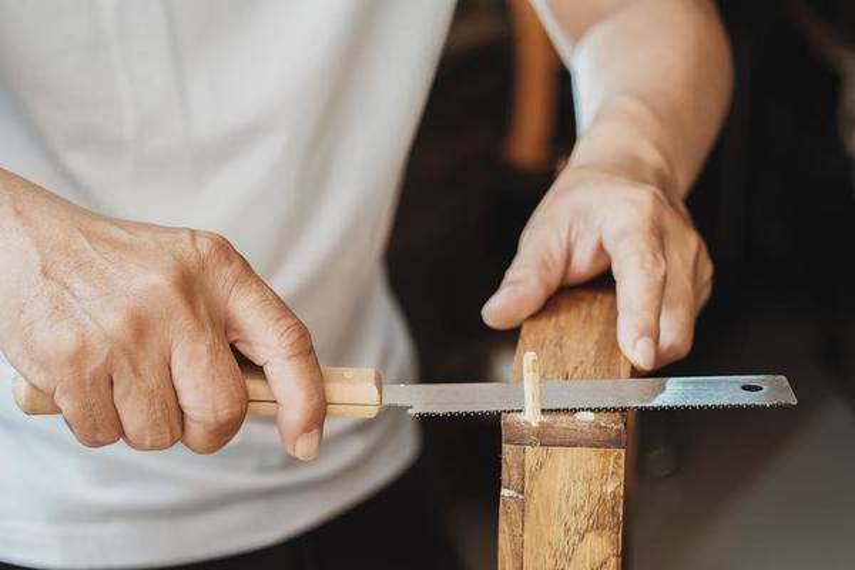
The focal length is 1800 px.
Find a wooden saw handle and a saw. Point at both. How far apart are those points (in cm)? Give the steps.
Wooden saw handle: at (262, 401), depth ~ 74.8 cm
Saw: at (492, 396), depth ~ 74.9 cm
Difference in the image plane ~ 9.6 cm
Depth difference = 74.9 - 74.8 = 0.1 cm
Total distance = sqrt(difference in the image plane**2 + depth difference**2) = sqrt(9.6**2 + 0.1**2) = 9.6 cm
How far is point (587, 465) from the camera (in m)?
0.72
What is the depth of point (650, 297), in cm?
79.3
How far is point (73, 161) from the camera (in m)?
0.83
